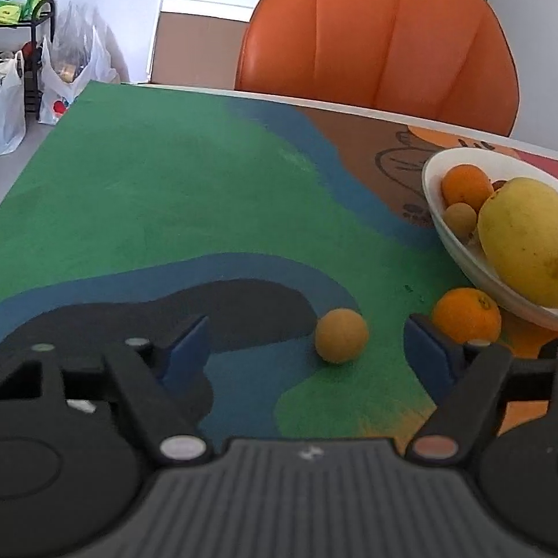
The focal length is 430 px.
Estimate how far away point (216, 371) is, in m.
0.190
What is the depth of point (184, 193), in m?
0.285
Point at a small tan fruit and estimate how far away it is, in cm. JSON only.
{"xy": [341, 335], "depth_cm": 19.9}
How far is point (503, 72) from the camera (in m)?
0.653
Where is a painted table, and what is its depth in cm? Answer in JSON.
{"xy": [153, 193], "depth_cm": 27.7}
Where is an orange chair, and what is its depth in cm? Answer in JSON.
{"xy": [379, 31], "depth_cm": 66.7}
